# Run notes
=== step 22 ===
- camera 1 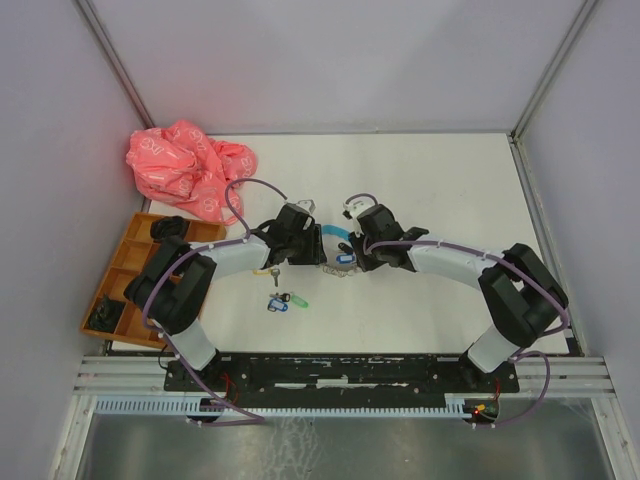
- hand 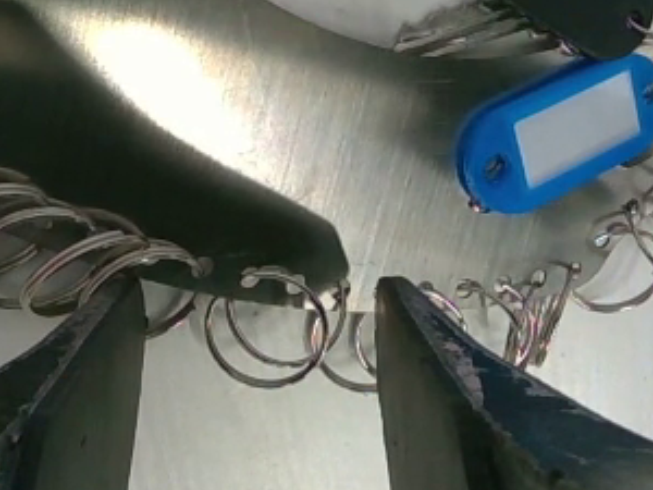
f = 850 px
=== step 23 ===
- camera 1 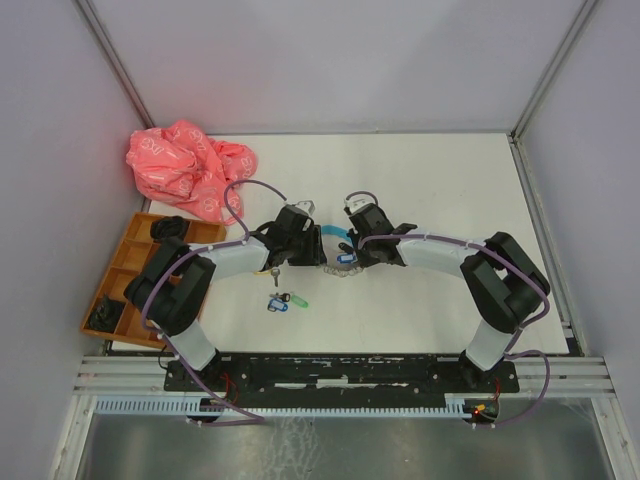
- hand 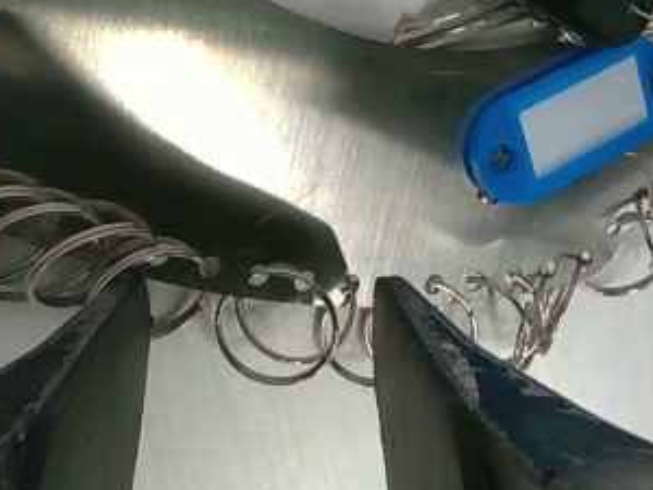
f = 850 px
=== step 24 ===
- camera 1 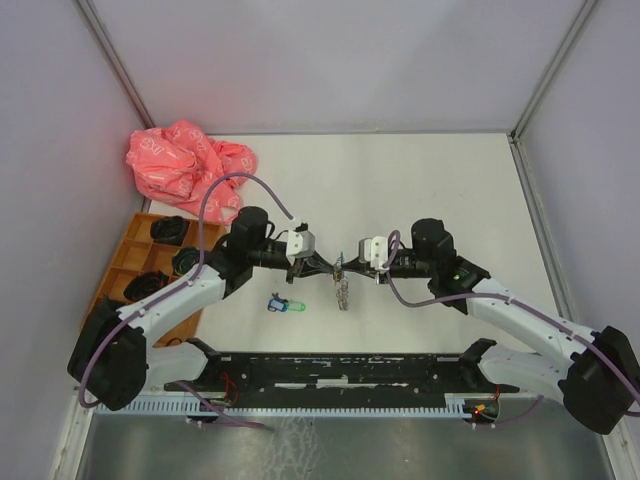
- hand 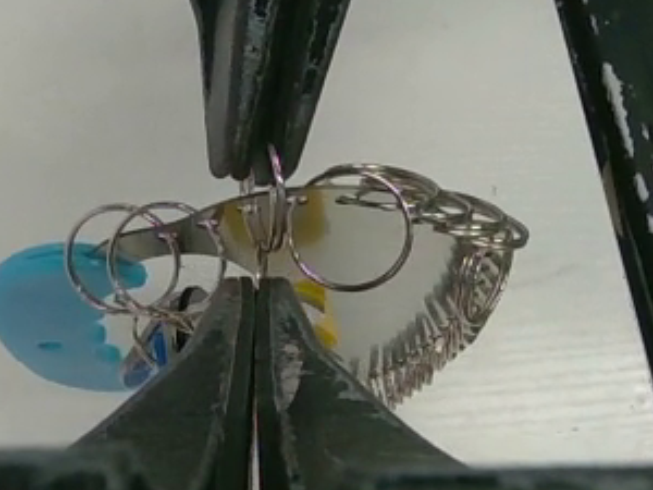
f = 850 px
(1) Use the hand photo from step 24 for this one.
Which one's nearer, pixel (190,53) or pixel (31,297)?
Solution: Pixel (31,297)
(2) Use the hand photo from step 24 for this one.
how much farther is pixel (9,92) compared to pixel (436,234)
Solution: 20.4 cm
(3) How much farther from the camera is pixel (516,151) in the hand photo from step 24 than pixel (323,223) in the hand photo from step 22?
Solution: 19.5 cm
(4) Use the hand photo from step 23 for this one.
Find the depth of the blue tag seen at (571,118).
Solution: 16.8 cm
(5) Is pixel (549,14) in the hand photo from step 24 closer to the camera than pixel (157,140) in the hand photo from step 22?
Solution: No
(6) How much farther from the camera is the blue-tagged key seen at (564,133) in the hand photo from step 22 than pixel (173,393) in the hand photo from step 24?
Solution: 7.7 cm
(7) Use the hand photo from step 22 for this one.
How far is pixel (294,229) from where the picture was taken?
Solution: 16.1 cm
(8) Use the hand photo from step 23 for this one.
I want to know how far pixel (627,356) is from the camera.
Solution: 21.6 cm
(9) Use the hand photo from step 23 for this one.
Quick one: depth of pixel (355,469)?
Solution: 18.8 cm
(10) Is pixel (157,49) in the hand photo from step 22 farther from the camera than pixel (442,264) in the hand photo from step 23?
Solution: No
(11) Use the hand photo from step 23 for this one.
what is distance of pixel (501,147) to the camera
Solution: 16.4 cm
